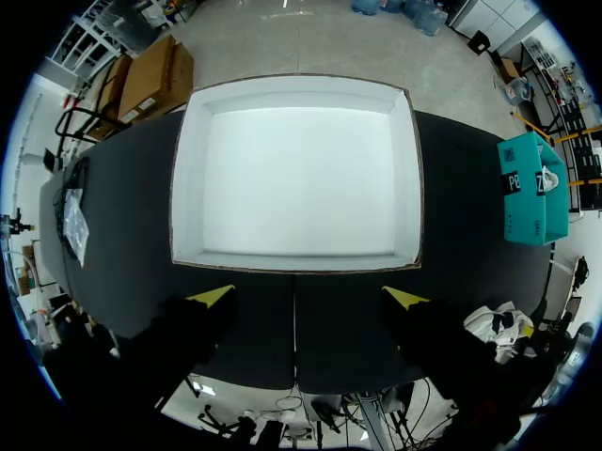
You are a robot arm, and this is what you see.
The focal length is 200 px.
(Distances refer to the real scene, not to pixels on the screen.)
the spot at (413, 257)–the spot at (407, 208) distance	8 cm
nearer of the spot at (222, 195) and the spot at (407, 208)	the spot at (407, 208)
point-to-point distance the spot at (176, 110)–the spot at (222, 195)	134 cm
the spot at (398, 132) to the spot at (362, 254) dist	24 cm
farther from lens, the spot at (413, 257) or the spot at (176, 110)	the spot at (176, 110)
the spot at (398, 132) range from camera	31 cm
